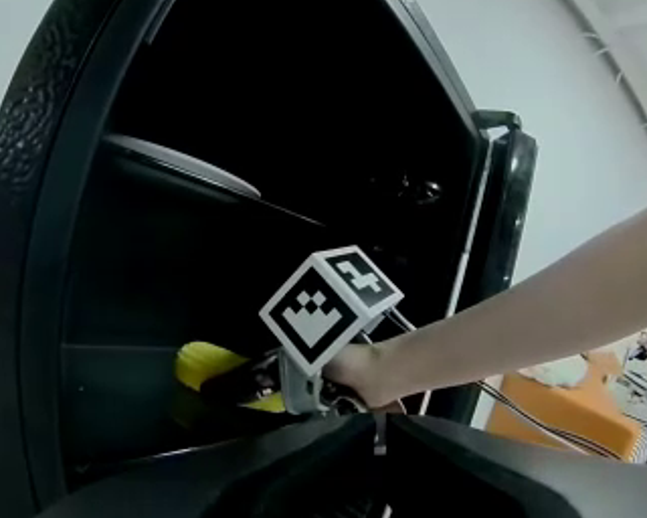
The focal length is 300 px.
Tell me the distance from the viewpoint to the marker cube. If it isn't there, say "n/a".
8.3 inches.
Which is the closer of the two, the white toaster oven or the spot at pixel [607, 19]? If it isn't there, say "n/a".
n/a
